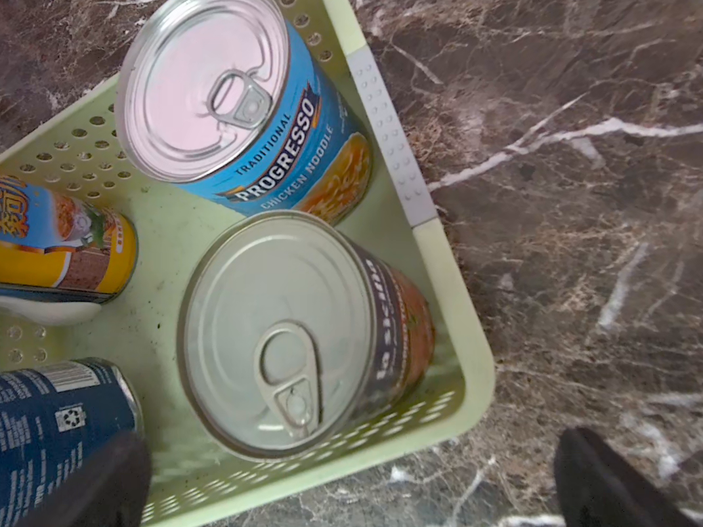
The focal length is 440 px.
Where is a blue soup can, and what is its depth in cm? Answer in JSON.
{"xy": [235, 121], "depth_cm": 17.3}
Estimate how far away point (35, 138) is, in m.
0.263
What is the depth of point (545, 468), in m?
0.202
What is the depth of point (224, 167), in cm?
16.7
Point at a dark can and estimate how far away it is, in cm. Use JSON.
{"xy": [305, 338], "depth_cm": 14.2}
